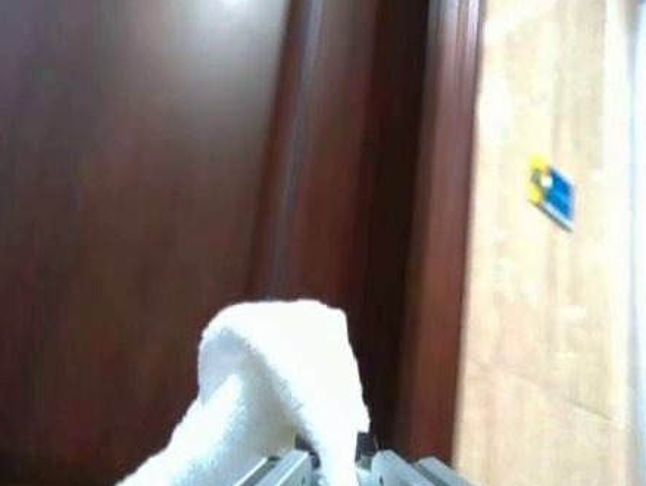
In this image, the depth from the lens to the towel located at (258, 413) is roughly 6.7 inches.
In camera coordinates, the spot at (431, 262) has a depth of 22.4 inches.
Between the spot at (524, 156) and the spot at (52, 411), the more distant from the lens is the spot at (524, 156).
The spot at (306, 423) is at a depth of 6.2 inches.
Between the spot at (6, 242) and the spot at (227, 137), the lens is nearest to the spot at (6, 242).
